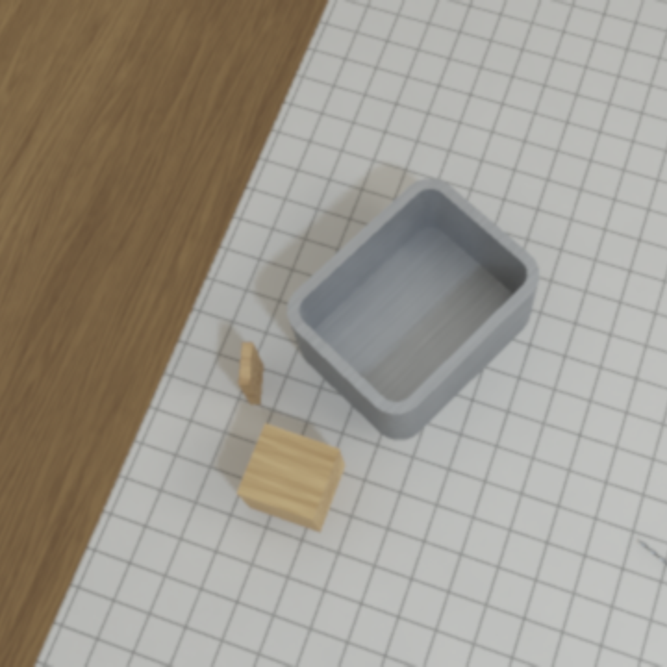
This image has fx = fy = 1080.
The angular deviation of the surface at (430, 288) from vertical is 90 degrees.
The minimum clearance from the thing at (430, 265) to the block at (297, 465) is 3.3 centimeters.
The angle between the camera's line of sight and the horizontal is 70 degrees.
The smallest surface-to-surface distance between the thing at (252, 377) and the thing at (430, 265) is 2.8 centimeters.
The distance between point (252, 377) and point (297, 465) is 7.2 centimeters.
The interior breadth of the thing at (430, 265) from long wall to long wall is 9.7 centimeters.
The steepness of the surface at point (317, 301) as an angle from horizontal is 89 degrees.
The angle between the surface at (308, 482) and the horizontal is 0 degrees.
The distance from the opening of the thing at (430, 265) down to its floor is 6.1 centimeters.
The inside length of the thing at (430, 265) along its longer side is 13.0 centimeters.
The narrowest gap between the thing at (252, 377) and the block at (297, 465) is 2.9 centimeters.
